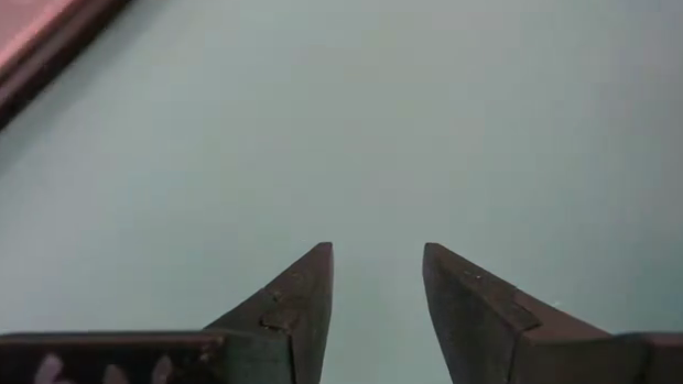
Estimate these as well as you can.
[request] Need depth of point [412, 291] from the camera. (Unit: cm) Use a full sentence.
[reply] In camera coordinates, point [412, 291] has a depth of 22.6 centimeters.
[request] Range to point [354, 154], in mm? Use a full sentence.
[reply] Seen from the camera, point [354, 154] lies at a depth of 240 millimeters.
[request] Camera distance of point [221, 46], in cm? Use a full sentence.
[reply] The distance between the lens and point [221, 46] is 24.5 centimeters.
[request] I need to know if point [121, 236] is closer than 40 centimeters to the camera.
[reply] Yes
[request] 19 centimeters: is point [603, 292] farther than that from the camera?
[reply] Yes
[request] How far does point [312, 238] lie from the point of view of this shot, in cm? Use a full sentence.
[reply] The z-distance from the camera to point [312, 238] is 22.7 centimeters.
